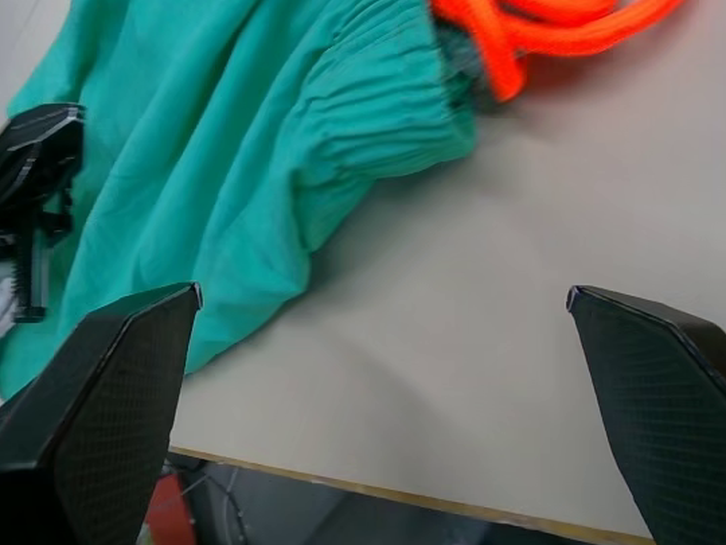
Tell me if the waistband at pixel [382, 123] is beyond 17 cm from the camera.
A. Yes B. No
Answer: B
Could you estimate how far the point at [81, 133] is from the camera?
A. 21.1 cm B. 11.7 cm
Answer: A
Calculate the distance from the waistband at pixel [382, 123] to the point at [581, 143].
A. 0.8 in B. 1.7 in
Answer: B
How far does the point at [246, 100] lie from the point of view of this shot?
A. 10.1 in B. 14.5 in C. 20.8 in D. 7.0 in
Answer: D
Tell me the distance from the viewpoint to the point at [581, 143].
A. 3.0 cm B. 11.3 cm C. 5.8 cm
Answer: B
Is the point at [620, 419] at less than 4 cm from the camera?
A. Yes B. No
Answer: B
